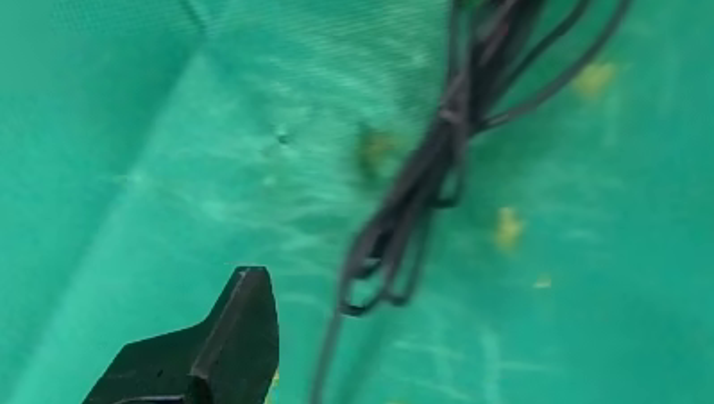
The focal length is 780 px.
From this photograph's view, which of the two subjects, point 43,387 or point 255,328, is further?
point 43,387

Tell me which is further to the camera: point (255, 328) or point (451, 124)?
point (451, 124)

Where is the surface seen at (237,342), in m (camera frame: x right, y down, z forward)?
(-0.019, 0.023, 0.129)

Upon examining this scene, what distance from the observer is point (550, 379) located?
0.292 meters

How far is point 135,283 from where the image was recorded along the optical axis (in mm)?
253

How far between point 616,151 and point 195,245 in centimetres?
14.7

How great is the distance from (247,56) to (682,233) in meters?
0.171

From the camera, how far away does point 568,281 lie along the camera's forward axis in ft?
0.923

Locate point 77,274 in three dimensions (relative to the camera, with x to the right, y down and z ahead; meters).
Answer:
(-0.083, 0.022, 0.249)

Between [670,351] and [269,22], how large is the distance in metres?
0.198

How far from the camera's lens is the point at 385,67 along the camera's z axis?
0.249m

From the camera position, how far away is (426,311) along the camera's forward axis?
274 millimetres

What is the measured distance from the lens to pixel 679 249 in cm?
28.6

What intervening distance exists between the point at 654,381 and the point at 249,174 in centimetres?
18.1

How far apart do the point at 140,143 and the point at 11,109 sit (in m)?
0.034

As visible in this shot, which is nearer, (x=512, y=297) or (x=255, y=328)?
(x=255, y=328)

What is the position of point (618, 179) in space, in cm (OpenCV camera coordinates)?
(9.5, -0.8, 27.4)

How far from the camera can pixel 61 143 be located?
238 mm

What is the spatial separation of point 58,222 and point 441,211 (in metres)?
0.118

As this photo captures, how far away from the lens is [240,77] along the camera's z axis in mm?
242

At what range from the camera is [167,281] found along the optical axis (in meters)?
0.255
